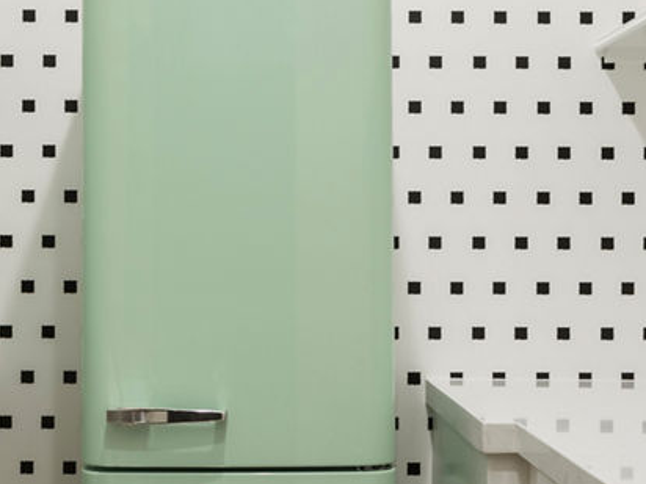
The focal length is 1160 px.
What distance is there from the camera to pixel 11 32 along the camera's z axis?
262 centimetres

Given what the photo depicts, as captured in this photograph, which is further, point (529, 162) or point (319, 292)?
point (529, 162)

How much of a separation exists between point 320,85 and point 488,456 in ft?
2.34

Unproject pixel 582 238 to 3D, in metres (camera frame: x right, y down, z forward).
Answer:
(0.60, -0.01, 2.64)

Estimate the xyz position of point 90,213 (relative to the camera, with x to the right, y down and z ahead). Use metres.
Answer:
(-0.41, -0.05, 2.09)

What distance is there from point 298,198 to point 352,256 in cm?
14

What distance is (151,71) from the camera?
2.08m

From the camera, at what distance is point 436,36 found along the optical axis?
8.64 feet

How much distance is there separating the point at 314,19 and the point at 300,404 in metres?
0.69

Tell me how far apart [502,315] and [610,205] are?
14.1 inches

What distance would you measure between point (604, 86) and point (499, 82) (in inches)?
9.7

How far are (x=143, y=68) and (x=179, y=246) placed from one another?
325 millimetres

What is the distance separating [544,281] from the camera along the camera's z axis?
2641 millimetres

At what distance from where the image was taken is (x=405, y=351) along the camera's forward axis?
104 inches

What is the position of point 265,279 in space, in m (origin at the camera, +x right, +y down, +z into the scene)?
(-0.10, 0.07, 2.08)

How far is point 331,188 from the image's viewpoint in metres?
2.08

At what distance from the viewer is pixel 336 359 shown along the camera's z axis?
2.09 m

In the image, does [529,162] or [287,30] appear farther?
[529,162]

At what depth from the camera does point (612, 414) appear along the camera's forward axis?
82.4 inches

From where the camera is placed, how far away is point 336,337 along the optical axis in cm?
209

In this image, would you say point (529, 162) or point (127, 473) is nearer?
point (127, 473)
